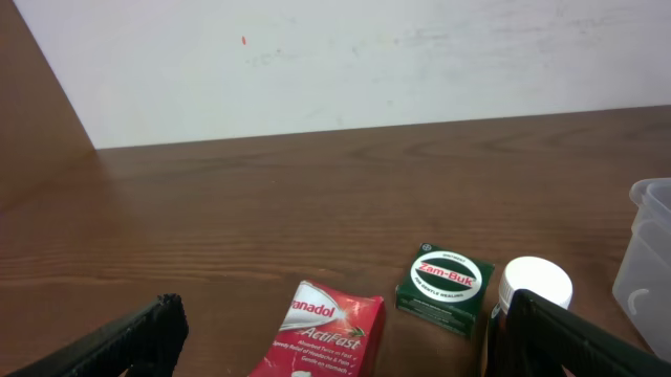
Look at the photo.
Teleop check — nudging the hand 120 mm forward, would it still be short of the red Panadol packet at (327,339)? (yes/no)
No.
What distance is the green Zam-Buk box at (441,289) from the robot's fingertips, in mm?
196 mm.
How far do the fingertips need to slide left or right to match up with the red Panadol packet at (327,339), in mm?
Left: 5 mm.
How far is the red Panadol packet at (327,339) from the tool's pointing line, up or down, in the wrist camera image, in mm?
Down: 120 mm.
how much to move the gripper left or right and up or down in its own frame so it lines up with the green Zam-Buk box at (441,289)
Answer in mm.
Right: 83 mm / down: 116 mm.
